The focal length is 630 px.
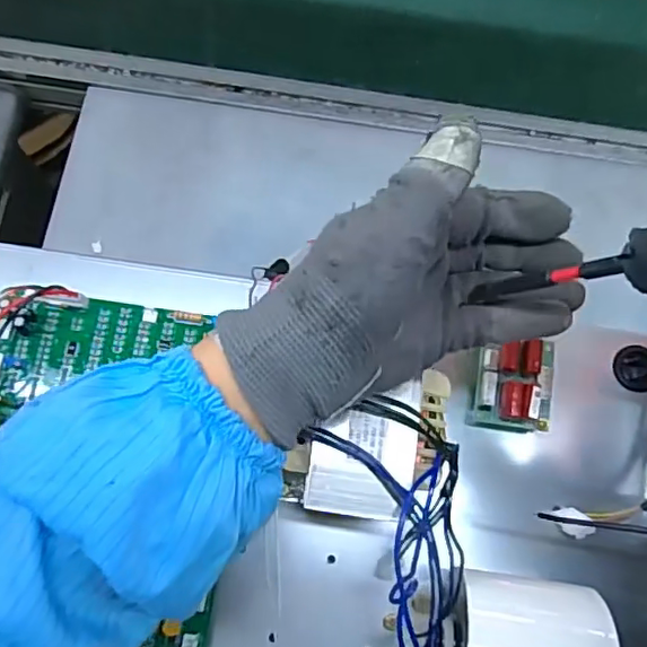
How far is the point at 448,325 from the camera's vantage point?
0.940 ft

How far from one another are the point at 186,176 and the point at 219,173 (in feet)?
0.119

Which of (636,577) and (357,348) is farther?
(636,577)

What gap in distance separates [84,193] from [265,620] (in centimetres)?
50.3

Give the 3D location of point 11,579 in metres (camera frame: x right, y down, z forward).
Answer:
(-0.106, 0.087, 0.211)

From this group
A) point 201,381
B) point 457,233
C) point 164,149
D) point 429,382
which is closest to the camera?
point 201,381

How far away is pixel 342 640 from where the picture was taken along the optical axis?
0.369m

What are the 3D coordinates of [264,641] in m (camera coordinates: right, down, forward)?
(-0.035, 0.188, 0.369)

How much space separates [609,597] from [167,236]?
1.757ft

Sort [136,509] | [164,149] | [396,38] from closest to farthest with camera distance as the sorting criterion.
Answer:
[136,509]
[164,149]
[396,38]

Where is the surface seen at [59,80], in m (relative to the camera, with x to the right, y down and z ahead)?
(-0.314, -0.288, 0.748)

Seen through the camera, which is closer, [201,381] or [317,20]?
[201,381]

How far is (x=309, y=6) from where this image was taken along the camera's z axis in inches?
30.68

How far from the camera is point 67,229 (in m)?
0.681

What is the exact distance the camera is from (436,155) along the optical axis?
0.786 feet

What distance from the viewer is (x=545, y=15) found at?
722 millimetres

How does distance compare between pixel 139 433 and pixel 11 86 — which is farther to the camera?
pixel 11 86

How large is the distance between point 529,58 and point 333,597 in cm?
62.8

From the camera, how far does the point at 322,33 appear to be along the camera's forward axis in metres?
0.779

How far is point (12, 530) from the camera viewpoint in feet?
0.727

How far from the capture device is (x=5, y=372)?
37.7cm

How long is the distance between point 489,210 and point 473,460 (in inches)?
14.26

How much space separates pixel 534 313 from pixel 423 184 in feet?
0.299
